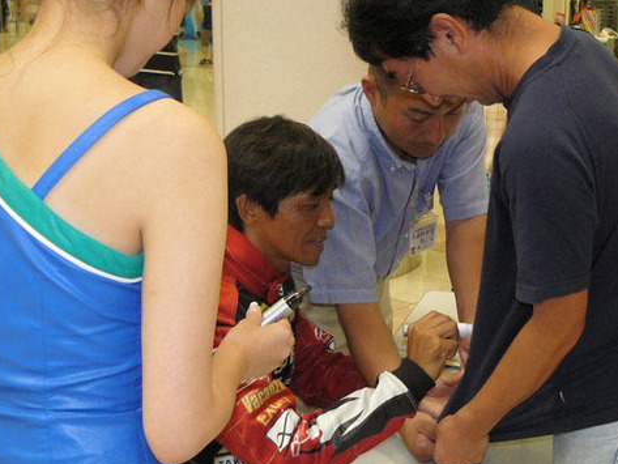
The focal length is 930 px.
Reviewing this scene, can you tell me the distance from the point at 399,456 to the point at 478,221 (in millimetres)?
690

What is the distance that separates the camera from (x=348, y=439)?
145 cm

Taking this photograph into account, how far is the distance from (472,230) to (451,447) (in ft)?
2.53

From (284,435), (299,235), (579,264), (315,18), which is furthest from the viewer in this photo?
(315,18)

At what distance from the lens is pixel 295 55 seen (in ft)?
12.5

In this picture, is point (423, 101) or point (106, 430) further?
point (423, 101)

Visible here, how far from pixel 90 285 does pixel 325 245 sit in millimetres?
946

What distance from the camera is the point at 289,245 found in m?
1.70

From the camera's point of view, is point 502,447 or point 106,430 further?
point 502,447

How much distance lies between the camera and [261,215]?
1.69 metres

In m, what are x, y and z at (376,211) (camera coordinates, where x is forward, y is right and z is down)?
(1.90, 0.14, -0.04)

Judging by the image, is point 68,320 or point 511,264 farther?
point 511,264

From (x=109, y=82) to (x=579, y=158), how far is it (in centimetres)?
56

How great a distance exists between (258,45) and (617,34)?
29.9ft

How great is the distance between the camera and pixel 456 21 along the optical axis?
1237mm

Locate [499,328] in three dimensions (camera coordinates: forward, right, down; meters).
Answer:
(1.34, 0.28, 0.14)

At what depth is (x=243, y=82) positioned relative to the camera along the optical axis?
153 inches

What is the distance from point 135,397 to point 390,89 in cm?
97

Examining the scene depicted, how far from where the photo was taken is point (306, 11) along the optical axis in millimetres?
3738

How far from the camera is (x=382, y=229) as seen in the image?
198 centimetres

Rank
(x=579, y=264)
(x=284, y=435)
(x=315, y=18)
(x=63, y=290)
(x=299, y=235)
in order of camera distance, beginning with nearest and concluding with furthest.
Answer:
(x=63, y=290)
(x=579, y=264)
(x=284, y=435)
(x=299, y=235)
(x=315, y=18)

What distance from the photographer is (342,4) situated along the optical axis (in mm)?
1459

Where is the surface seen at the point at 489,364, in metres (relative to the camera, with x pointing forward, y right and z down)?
(1.38, 0.27, 0.20)
